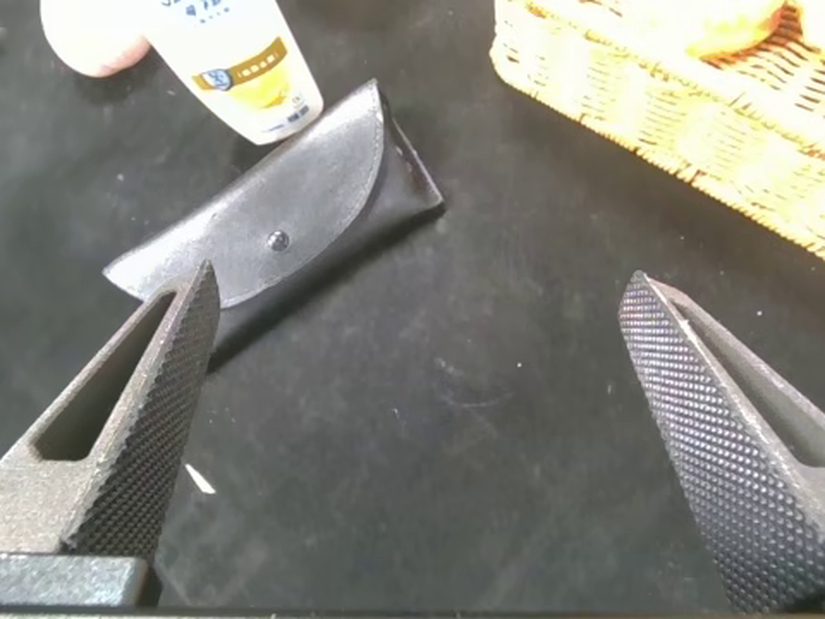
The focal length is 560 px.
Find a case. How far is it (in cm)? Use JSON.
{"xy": [286, 215], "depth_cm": 26.9}
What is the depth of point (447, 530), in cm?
24.8
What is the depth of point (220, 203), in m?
0.274
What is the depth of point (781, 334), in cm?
24.0
